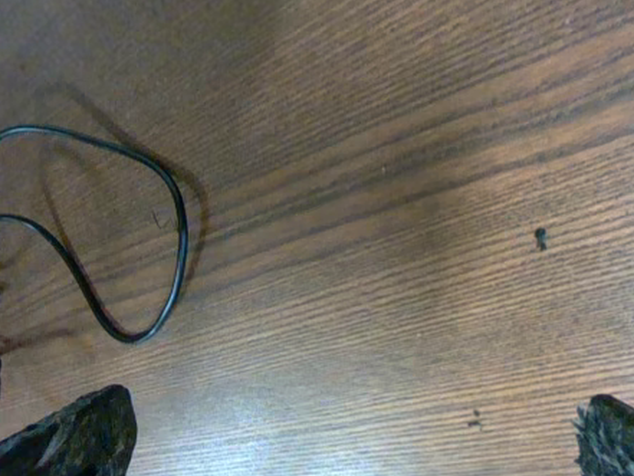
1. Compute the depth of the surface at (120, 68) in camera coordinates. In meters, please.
~0.209 meters.
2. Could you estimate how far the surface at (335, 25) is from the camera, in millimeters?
~160 millimeters.
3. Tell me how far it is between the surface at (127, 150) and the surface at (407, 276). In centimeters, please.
~13.5 centimeters.
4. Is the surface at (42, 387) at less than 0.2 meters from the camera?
Nope.
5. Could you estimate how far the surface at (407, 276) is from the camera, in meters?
~0.164 meters.
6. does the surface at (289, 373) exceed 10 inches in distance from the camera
Nope.
